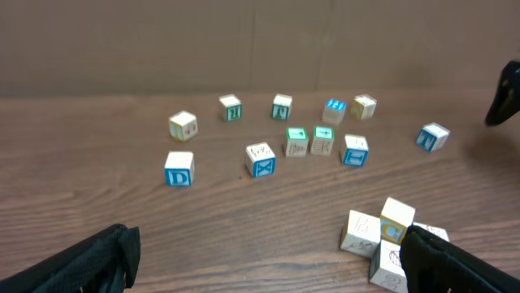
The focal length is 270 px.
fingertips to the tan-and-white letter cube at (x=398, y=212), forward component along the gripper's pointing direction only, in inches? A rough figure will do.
6
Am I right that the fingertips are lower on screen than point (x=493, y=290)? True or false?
False
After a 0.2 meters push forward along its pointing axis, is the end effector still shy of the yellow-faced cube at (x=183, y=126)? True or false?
True
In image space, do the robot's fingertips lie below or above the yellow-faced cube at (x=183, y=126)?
Below
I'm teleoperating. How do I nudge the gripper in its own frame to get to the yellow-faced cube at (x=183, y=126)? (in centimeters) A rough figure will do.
left by 11 / down by 7 / forward by 29
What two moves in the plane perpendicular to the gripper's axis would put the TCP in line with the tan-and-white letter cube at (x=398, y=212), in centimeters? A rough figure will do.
right by 14 / down by 11
